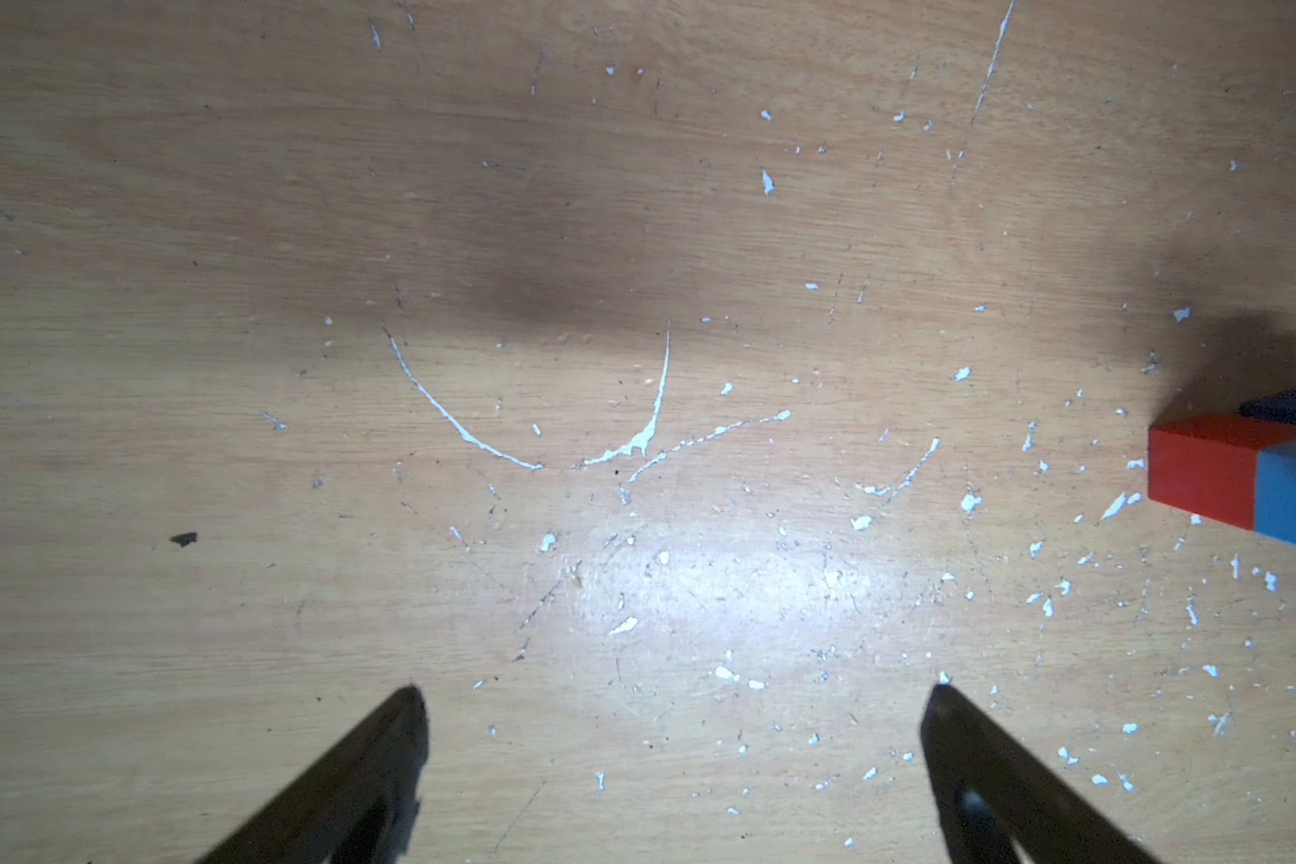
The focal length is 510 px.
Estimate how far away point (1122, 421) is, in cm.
22.5
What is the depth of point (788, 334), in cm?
19.6
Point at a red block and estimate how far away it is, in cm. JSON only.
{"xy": [1200, 450], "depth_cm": 21.2}
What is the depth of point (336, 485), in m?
0.183
